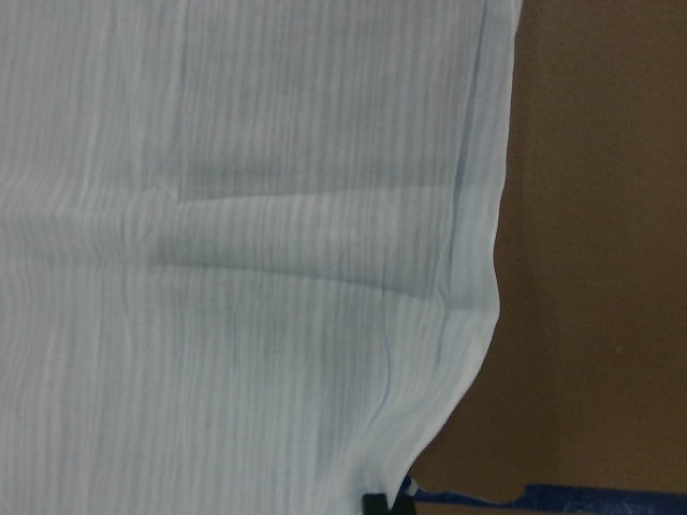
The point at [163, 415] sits 20 cm from the camera.
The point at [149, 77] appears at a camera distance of 20 cm.
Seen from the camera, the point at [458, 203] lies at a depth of 18 cm.
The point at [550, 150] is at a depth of 18 cm.
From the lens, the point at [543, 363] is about 18 cm away.
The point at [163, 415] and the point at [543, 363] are 15 cm apart.
